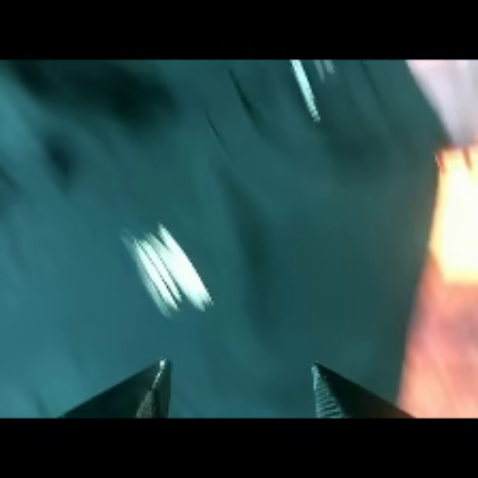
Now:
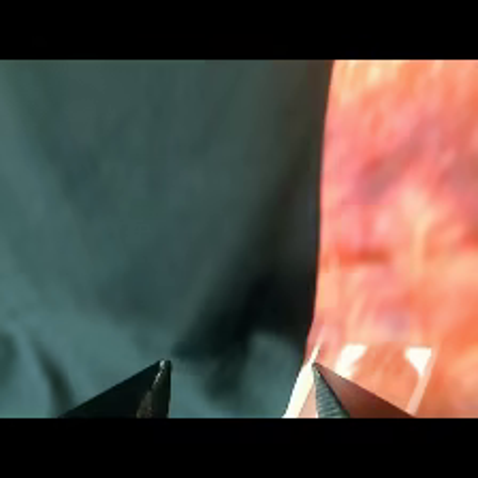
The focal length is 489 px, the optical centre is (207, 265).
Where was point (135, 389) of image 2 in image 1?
on the gripper
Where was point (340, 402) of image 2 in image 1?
on the gripper
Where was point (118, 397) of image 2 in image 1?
on the gripper
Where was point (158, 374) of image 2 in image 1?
on the gripper
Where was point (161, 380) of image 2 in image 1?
on the gripper
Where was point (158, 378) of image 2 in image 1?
on the gripper
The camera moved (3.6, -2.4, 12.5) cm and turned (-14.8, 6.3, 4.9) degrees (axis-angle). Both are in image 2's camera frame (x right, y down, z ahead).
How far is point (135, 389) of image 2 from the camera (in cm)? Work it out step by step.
Same point in image 1: it moves with the camera, so can't triangulate
Depth ~ 15.9 cm
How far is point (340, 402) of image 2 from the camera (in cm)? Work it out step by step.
Same point in image 1: it moves with the camera, so can't triangulate
Depth ~ 15.5 cm
